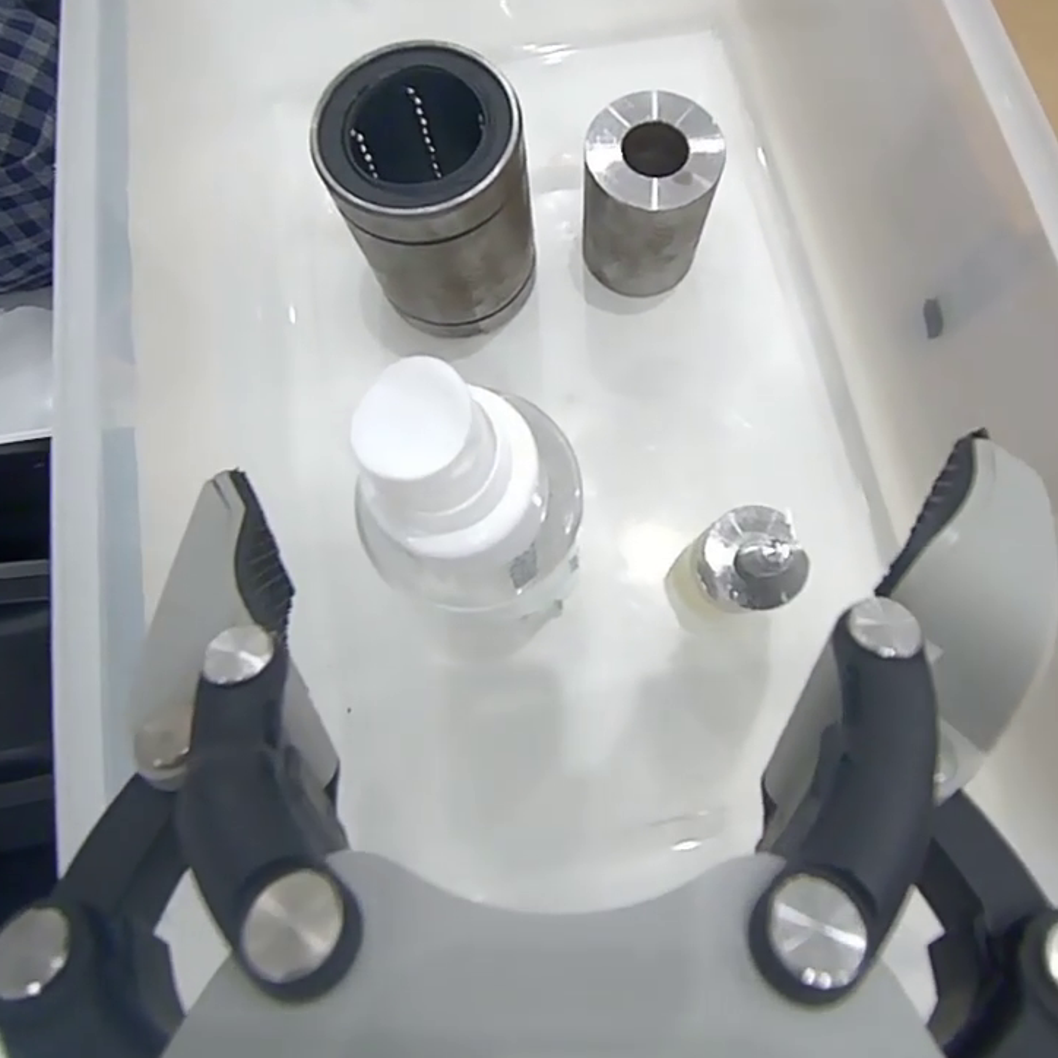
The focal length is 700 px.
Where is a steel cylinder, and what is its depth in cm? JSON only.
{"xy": [418, 152], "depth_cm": 19.6}
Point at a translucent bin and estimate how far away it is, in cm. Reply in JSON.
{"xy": [899, 281], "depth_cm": 18.3}
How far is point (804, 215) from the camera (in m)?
0.231
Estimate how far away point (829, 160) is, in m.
0.208
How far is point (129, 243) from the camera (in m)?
0.143
